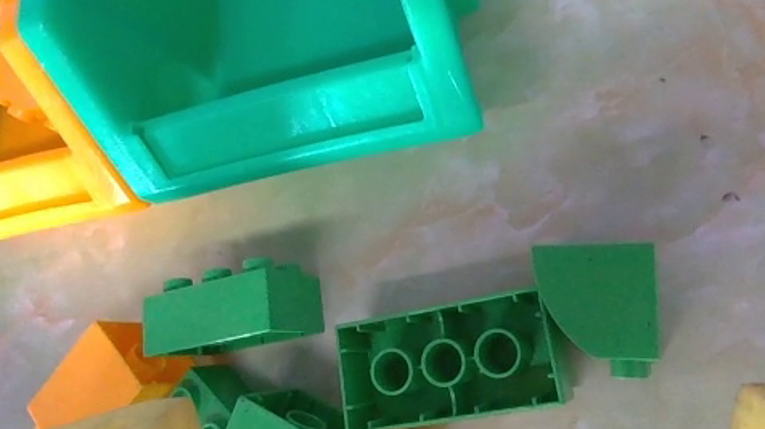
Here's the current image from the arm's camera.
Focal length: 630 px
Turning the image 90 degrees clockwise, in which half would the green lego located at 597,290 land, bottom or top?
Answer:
Bottom.
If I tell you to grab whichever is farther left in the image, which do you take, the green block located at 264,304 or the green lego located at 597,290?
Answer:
The green block.
